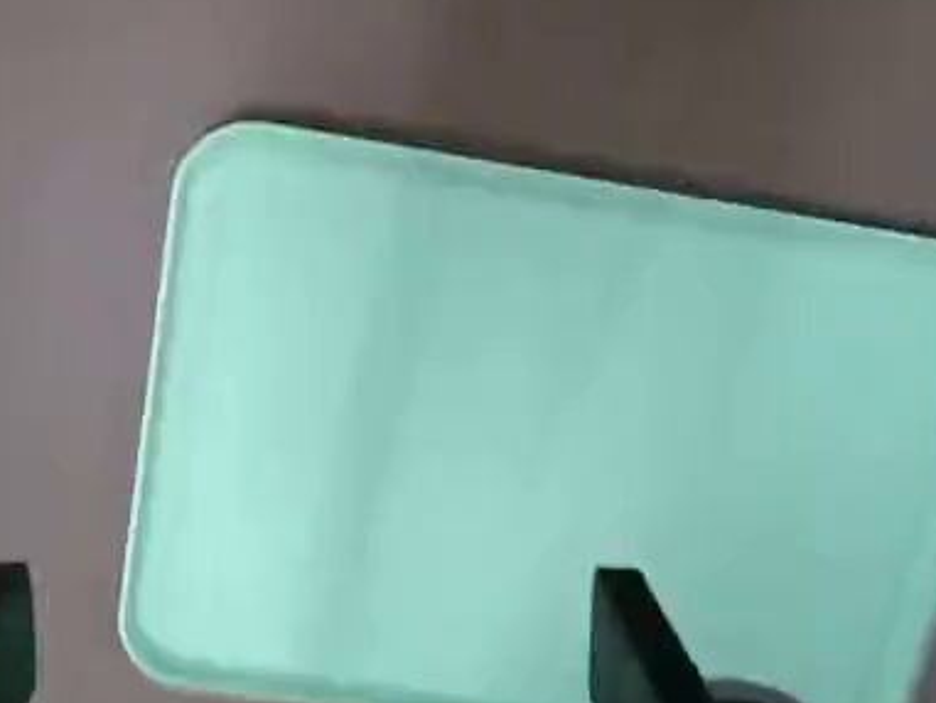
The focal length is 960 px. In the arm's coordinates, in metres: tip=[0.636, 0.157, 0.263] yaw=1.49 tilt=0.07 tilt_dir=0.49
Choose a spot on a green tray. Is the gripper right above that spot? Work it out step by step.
Green tray: pixel (453, 382)
Where the gripper would land: (334, 274)
Error right in the picture ≈ 0.051 m
Error up in the picture ≈ -0.049 m
Picture right, in the arm's axes = (cos(yaw), sin(yaw)) = (cos(1.49), sin(1.49)) = (0.081, 0.997)
Picture up, in the arm's axes = (-sin(yaw), cos(yaw)) = (-0.997, 0.081)
Move = error right * picture right + error up * picture up = 0.051 * (0.081, 0.997) + (-0.049) * (-0.997, 0.081) = (0.053, 0.047) m
New position = tip + move = (0.636, 0.157) + (0.053, 0.047) = (0.689, 0.204) m
Distance to move = sqrt(0.053^2 + 0.047^2) = 0.071 m
Lined up (within 0.02 m)? 0.071 >= 0.02, so no
